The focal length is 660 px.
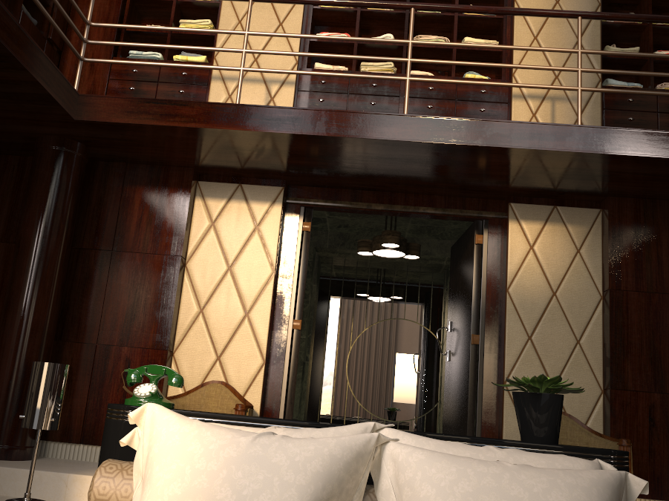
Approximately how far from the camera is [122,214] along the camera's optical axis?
14.2 feet

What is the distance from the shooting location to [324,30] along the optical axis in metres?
5.13

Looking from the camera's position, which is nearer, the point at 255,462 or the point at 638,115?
the point at 255,462

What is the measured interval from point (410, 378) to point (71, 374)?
304 cm

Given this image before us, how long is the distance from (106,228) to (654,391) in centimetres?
356

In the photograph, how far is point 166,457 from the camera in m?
1.23

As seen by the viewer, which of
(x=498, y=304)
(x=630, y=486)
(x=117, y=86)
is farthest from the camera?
(x=117, y=86)

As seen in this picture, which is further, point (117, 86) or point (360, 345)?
point (360, 345)

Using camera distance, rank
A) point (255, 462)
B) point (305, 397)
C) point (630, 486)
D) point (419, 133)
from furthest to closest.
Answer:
point (305, 397)
point (419, 133)
point (630, 486)
point (255, 462)

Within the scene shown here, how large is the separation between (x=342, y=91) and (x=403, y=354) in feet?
8.39

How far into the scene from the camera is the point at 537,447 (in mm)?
1857

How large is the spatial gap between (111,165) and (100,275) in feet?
2.47

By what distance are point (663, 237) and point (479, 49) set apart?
5.96ft

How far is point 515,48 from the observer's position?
3855mm

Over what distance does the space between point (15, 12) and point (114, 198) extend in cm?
131

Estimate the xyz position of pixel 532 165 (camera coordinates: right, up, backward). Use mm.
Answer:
(1159, 495, -3878)

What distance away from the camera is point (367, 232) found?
19.5 feet

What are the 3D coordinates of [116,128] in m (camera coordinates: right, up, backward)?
(-1.28, 0.72, -3.86)

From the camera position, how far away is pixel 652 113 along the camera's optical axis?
455cm

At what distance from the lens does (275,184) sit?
448cm

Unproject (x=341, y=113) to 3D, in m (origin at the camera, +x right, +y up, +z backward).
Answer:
(0.04, 0.77, -3.74)

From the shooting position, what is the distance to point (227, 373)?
4136mm
